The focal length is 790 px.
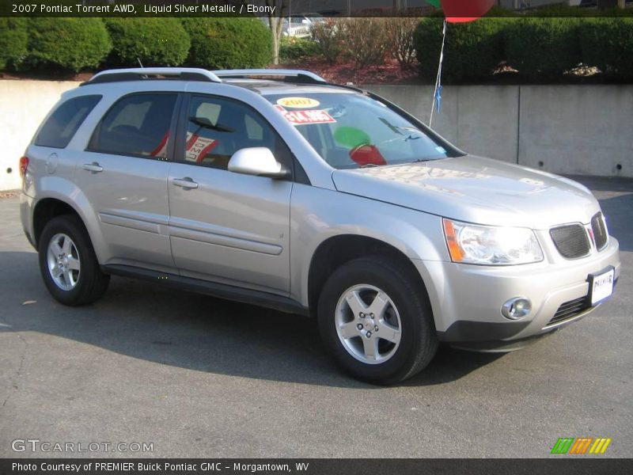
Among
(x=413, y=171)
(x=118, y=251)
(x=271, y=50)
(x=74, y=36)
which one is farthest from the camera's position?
(x=271, y=50)

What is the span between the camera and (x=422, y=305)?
14.7 feet

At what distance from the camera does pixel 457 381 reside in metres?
4.84

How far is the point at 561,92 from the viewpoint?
47.1ft

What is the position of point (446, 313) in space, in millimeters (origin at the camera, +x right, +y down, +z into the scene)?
(726, 426, 4402)

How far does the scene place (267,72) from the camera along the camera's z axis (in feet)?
21.0

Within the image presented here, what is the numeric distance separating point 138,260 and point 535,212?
3.01 metres

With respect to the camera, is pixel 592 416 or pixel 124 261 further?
pixel 124 261

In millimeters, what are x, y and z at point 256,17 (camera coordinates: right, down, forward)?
(-1290, -4740, 17047)

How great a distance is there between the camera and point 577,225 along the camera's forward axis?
15.5 feet

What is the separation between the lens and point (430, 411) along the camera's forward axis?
4.41 meters

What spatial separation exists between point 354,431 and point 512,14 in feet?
41.9

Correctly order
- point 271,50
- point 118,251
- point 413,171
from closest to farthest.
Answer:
point 413,171
point 118,251
point 271,50

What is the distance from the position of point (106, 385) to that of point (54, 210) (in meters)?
2.37

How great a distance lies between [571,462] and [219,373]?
2242mm

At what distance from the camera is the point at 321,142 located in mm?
5242

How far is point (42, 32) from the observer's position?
13.5 meters

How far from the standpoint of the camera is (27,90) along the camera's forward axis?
13.2 metres

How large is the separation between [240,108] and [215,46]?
35.5ft

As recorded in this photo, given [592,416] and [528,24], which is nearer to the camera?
[592,416]

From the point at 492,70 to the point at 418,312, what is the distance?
11604mm

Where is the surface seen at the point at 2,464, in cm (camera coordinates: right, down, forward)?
(-154, 111, 387)

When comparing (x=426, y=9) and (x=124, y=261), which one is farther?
(x=426, y=9)
